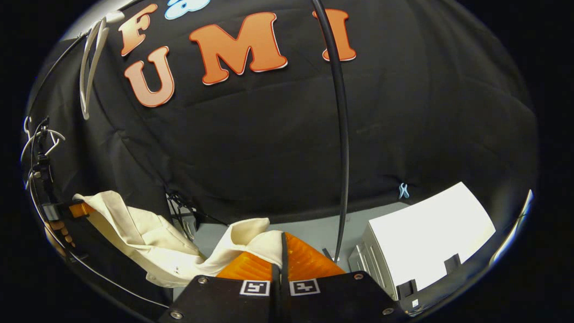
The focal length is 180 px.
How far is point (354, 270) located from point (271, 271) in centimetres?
99.7

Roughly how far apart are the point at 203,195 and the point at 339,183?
91.8 centimetres

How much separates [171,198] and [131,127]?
61.3 cm

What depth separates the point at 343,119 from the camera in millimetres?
326

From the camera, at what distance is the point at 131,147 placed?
0.692m

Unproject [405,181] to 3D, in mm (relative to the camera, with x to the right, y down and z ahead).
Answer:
(932, 195, 1145)

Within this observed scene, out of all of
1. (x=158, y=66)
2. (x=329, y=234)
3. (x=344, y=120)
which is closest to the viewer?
(x=344, y=120)

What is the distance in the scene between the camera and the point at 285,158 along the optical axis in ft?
3.056

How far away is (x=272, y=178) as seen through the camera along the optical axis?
3.343 ft

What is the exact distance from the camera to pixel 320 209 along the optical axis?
1249 millimetres

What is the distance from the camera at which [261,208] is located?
3.919 ft

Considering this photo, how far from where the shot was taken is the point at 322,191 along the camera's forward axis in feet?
3.677

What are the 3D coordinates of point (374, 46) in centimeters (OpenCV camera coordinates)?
(43.6, -61.2, 58.8)

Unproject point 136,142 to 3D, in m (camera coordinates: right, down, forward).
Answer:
(-0.849, -0.107, 0.716)

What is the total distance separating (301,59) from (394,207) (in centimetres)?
141.9

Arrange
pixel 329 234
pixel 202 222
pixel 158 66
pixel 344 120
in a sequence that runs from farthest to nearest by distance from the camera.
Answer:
pixel 202 222 → pixel 329 234 → pixel 158 66 → pixel 344 120

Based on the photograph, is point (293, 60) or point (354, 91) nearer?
point (293, 60)

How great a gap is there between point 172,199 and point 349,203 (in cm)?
132.7

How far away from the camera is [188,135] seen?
79.3 cm

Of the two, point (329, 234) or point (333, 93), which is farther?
point (329, 234)

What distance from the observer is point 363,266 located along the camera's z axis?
636 mm

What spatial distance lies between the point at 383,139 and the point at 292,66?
684mm

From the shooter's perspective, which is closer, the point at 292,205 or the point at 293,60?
the point at 293,60
